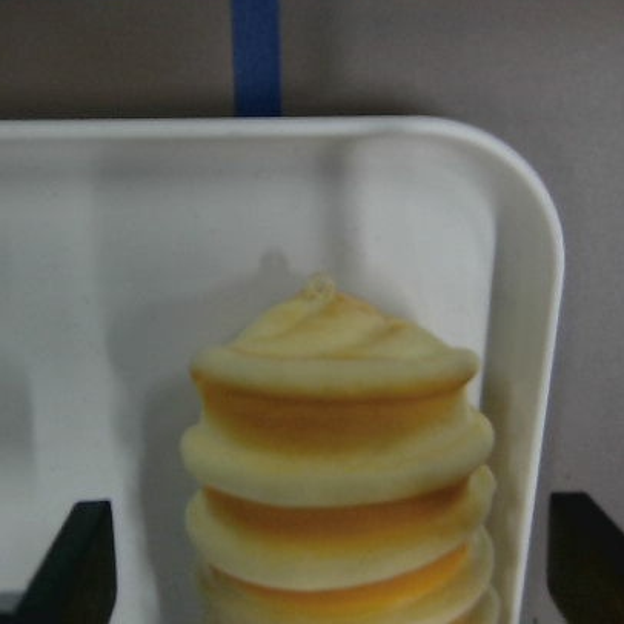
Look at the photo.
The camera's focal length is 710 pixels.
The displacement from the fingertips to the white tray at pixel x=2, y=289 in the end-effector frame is 7.1 centimetres to the left, 5.0 centimetres up and 0.1 centimetres forward.
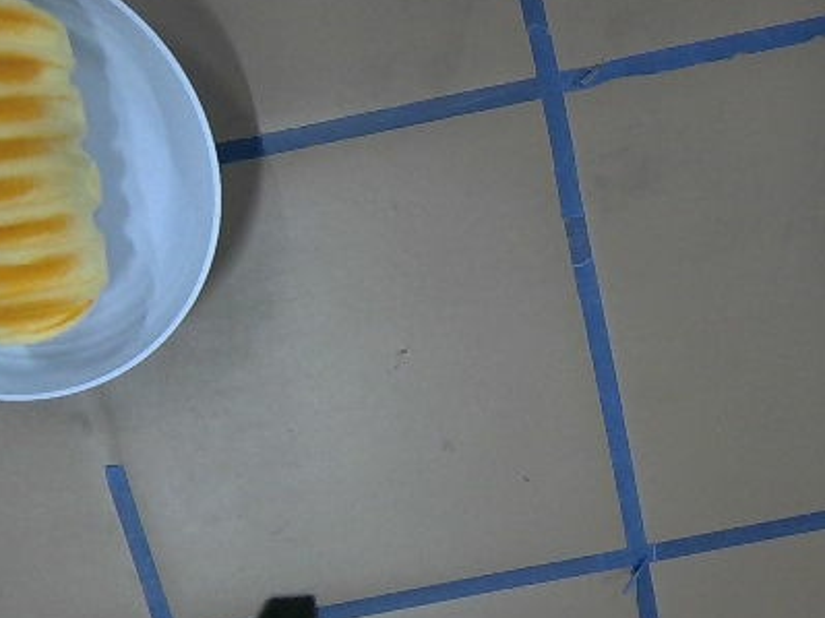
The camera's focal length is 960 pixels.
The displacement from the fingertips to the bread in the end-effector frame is 22.8 centimetres to the left, 6.9 centimetres up and 24.5 centimetres forward.
